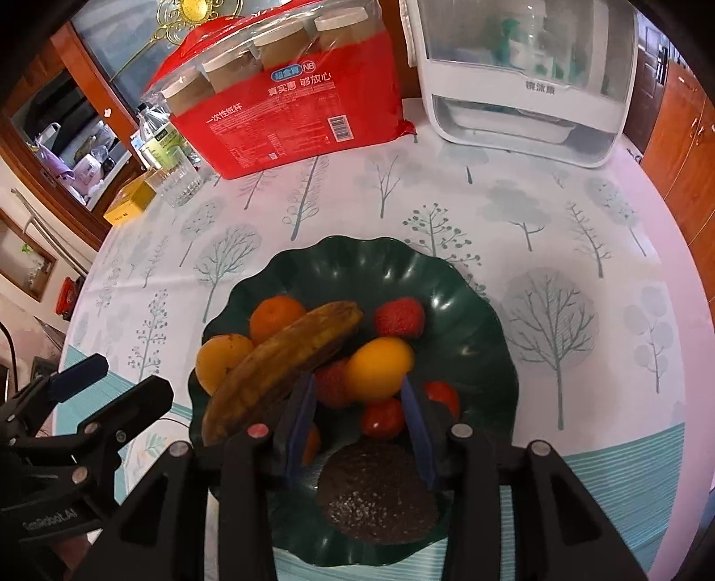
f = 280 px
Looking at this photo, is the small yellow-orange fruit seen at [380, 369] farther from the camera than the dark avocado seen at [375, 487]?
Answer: yes
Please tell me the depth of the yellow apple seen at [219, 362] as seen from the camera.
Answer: 6.4 in
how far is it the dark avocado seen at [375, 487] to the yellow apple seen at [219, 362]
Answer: 4.8 in
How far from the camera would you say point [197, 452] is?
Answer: 2.6 in
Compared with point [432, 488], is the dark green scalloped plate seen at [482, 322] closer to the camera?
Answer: no
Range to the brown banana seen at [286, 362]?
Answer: 5.6 in
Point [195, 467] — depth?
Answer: 2.4 in
